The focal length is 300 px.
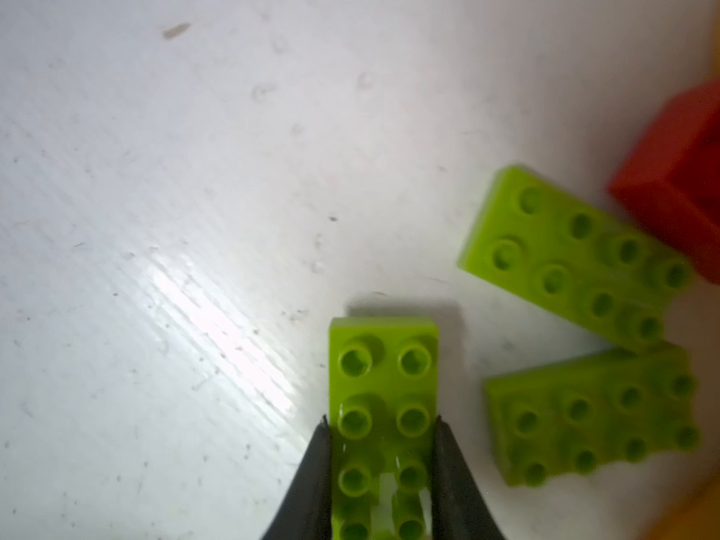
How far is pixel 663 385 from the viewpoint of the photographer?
8.9 centimetres

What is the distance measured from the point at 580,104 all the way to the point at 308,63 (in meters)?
0.084

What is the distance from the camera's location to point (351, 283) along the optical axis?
3.91 inches

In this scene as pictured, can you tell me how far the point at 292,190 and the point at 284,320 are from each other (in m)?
0.039

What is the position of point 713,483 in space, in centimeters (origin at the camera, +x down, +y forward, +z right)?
(7.2, 10.2, 12.8)

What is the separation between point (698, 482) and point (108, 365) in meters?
0.211

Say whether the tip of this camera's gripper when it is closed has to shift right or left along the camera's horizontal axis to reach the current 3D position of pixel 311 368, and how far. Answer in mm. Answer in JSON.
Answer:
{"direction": "left", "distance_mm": 22}

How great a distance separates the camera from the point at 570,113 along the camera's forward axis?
0.294 feet

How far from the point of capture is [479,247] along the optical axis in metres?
0.086

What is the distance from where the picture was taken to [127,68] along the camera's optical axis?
93 mm

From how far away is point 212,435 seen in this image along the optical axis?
0.108m

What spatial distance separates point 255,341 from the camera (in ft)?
0.339

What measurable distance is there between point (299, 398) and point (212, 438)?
0.032m

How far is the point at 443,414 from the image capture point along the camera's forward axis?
0.344 feet

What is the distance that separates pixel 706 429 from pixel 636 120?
106mm

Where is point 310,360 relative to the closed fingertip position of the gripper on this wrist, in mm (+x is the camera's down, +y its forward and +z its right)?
(-21, 9, -22)

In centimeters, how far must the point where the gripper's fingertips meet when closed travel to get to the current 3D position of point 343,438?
1.3

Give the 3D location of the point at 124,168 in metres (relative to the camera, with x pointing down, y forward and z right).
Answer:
(-0.029, 0.097, -0.071)

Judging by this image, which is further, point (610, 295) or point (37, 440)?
point (37, 440)

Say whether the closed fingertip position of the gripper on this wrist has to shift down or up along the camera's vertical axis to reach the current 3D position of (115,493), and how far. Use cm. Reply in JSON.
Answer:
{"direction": "down", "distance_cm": 2.3}

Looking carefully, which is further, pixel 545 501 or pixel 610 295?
pixel 545 501

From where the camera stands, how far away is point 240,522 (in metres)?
0.113

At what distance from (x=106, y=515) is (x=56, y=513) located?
0.017 meters

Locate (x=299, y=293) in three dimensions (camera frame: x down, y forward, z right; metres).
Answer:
(0.007, 0.100, -0.019)
